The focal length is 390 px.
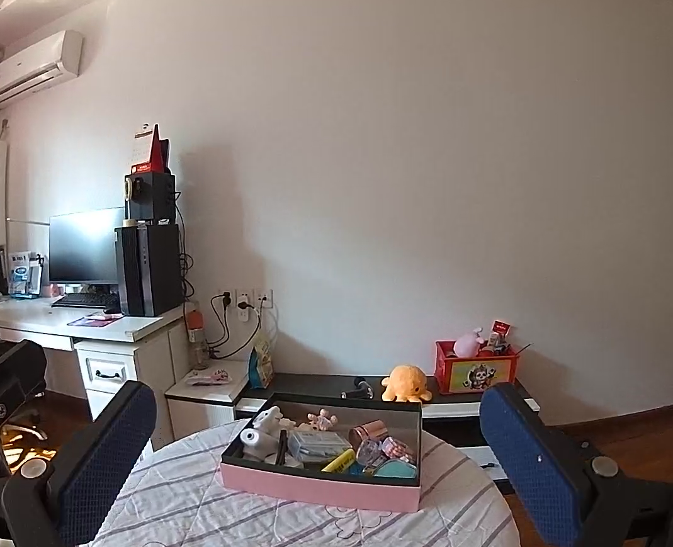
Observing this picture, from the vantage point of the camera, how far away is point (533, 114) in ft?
5.104

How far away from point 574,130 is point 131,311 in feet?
7.147

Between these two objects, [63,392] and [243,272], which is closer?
[243,272]

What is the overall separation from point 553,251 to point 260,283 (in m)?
1.366

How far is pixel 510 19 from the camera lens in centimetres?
150.8

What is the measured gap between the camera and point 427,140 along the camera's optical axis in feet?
5.285

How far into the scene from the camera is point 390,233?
166.1cm

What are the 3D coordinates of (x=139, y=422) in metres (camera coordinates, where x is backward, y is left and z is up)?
(-0.097, 0.057, -0.044)

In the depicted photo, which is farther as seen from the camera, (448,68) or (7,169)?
(7,169)

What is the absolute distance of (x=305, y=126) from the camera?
64.77 inches

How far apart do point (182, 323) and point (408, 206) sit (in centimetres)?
111.1

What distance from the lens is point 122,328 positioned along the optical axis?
4.141 feet

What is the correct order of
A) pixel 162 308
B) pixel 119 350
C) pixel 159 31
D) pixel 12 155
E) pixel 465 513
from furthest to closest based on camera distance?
pixel 12 155 > pixel 159 31 > pixel 162 308 > pixel 119 350 > pixel 465 513

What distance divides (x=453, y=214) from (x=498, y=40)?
3.040 feet

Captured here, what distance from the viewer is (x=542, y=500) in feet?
0.246

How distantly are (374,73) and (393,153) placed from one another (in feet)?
1.289

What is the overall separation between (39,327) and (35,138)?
134.7 centimetres

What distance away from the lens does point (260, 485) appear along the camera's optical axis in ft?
1.601

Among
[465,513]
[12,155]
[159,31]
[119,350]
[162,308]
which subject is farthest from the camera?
[12,155]

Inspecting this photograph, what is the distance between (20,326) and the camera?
1.266m

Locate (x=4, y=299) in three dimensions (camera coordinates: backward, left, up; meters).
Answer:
(-1.721, 2.012, -0.155)

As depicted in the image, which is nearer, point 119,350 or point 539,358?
point 119,350

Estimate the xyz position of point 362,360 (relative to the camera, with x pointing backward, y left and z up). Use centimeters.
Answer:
(-172.5, -11.8, -39.2)
